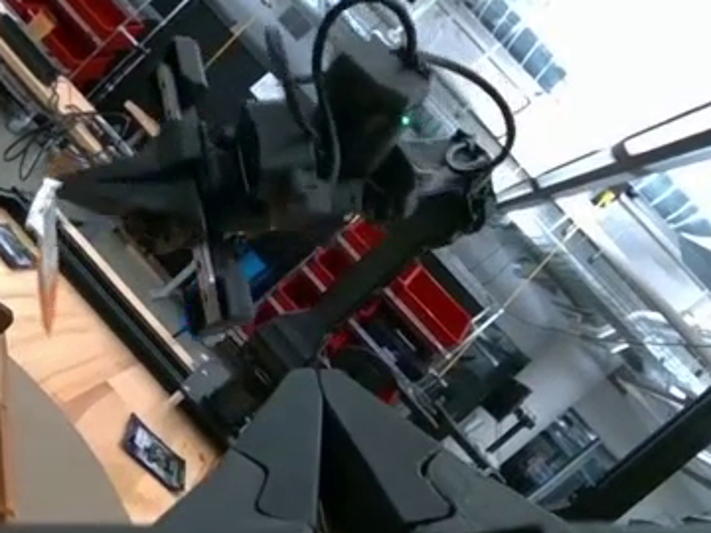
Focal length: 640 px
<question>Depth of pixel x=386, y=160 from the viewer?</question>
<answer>Around 46.3 centimeters.</answer>
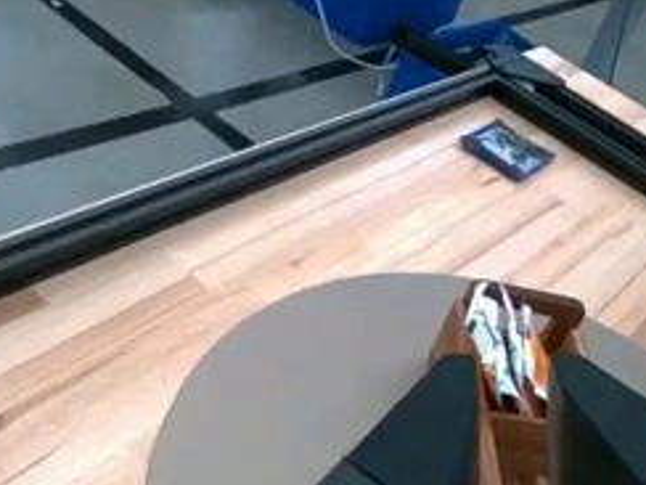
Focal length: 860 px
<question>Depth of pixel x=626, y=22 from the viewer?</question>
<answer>Around 230.4 centimeters.</answer>
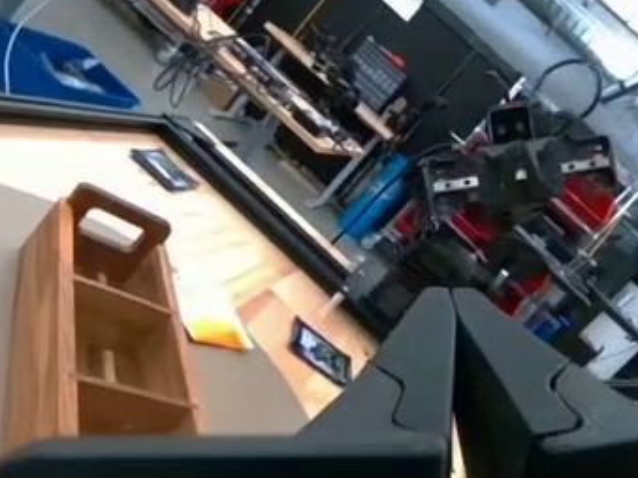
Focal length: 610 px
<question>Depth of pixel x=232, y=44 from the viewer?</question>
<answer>Around 219.5 centimeters.</answer>
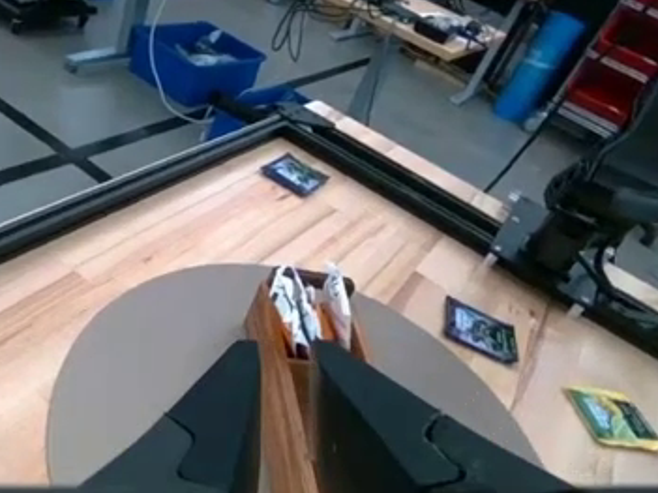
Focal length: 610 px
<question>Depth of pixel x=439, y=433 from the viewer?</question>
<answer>Around 7.1 centimeters.</answer>
